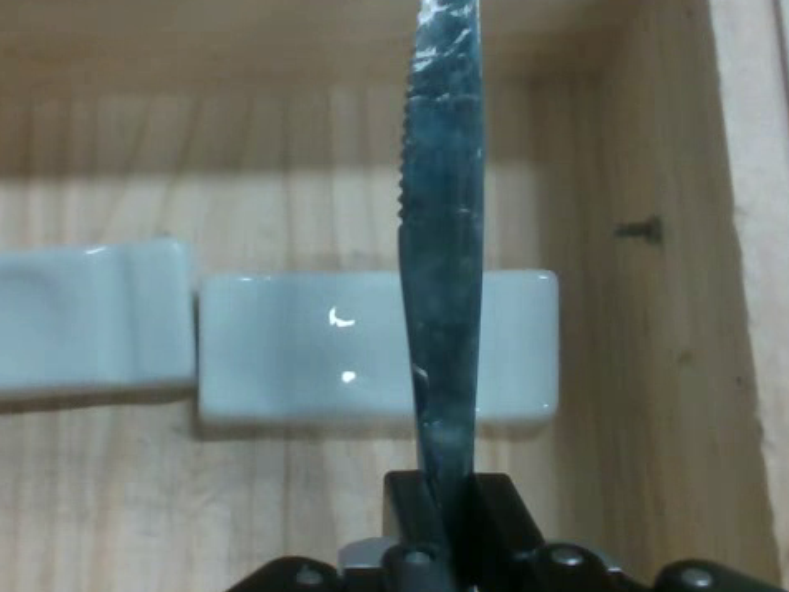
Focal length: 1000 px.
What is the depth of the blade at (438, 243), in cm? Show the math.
Actual span ~ 1.4 cm
Endpoints: (400, 243), (481, 243)
Apparent span = 481 - 400 = 81 px
Distance = focal length * actual span / apparent span = 1000 * 1.4 / 81 = 17.3 cm
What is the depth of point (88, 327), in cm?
30.5
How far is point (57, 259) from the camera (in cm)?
30.7
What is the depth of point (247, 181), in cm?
33.4
